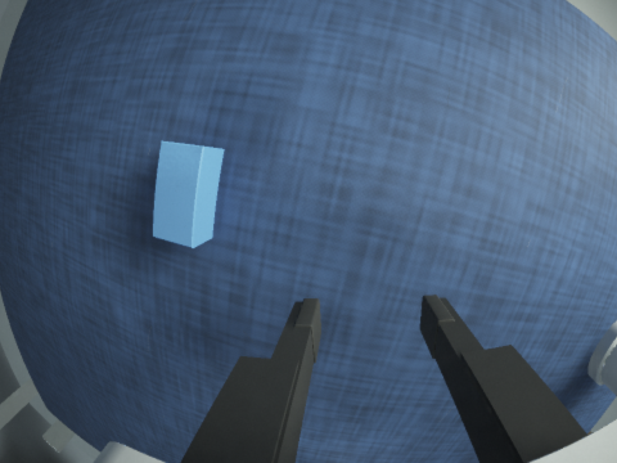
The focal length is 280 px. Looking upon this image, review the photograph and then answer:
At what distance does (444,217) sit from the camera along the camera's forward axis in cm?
16.2

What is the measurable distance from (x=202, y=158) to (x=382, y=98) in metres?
0.113

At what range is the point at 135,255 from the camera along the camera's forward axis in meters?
0.201

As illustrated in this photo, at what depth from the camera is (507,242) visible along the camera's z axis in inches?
6.23

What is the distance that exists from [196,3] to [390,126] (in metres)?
0.180

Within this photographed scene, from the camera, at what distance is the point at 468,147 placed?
15.0 cm

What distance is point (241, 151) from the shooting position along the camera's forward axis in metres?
0.171

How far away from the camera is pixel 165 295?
20.5 cm

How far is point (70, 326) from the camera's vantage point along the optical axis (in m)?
0.245

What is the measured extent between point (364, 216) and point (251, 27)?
152mm

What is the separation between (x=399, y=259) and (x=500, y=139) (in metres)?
0.108

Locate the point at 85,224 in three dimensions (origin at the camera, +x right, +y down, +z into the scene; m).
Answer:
(-0.214, -0.006, 0.205)

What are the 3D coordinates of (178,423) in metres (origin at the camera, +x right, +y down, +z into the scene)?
(-0.163, 0.222, 0.248)

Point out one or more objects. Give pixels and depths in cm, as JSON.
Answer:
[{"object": "block", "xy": [187, 193], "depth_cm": 15.2}]

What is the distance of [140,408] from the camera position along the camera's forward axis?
25.5 centimetres

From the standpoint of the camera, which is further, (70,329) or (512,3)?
(70,329)

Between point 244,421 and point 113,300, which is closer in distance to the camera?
point 244,421

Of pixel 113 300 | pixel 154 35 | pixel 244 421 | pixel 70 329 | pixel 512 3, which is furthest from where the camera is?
pixel 70 329
